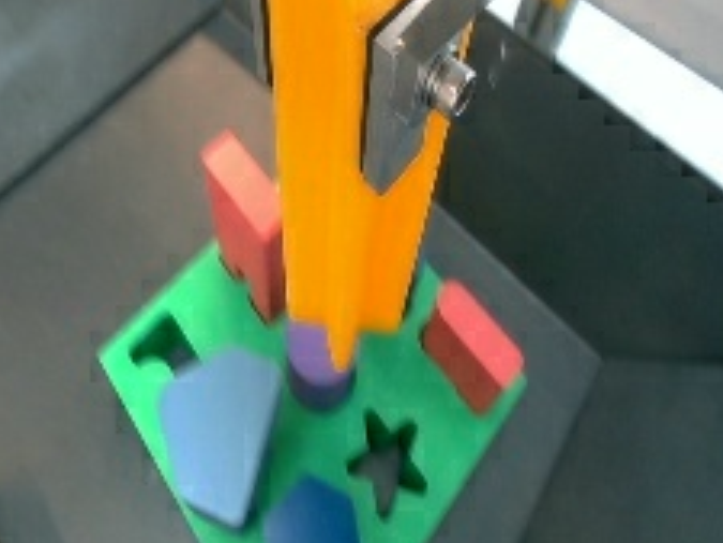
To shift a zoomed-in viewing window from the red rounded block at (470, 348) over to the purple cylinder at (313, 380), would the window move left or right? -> left
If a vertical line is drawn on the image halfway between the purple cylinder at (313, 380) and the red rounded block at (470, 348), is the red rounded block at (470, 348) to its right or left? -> right
